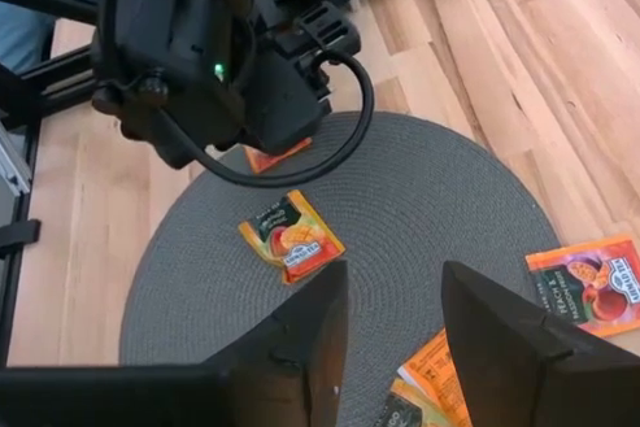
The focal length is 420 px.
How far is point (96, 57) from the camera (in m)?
0.181
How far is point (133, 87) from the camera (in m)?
0.191
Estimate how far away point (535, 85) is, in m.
0.380
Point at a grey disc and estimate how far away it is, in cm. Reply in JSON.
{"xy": [423, 204], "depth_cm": 35.4}
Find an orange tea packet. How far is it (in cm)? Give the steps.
Position in the image: (288, 235)
Edges: (265, 259), (319, 216)
Size in pixels = √((319 - 265)² + (259 - 216)²) = 69 px
True size ≈ 5.8 cm
Depth = focal length · true size / size in pixels = 420 · 5.8 / 69 = 35.3 cm
